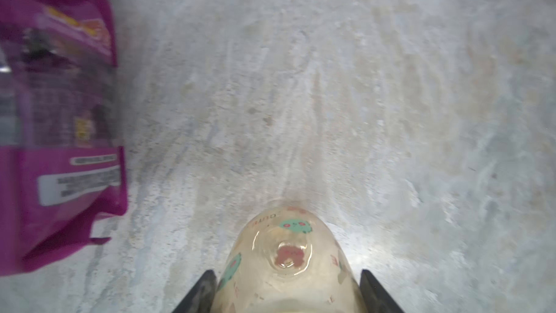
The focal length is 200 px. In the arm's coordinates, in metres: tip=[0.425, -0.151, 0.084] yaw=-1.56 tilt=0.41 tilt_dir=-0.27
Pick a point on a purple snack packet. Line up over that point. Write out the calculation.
Purple snack packet: at (62, 149)
Spot straight below the gripper: (278, 222)
Error right in the image ≈ -0.101 m
Error up in the image ≈ 0.056 m
Image right, in the arm's axes = (cos(yaw), sin(yaw)) = (cos(-1.56), sin(-1.56)) = (0.011, -1.000)
Image up, in the arm's axes = (-sin(yaw), cos(yaw)) = (1.000, 0.011)
Move = error right * image right + error up * image up = -0.101 * (0.011, -1.000) + 0.056 * (1.000, 0.011) = (0.055, 0.102) m
Target = tip + move = (0.425, -0.151) + (0.055, 0.102) = (0.480, -0.049) m
Distance to move = sqrt(0.055^2 + 0.102^2) = 0.116 m
Lined up to begin with (within 0.02 m)? 0.116 >= 0.02, so no
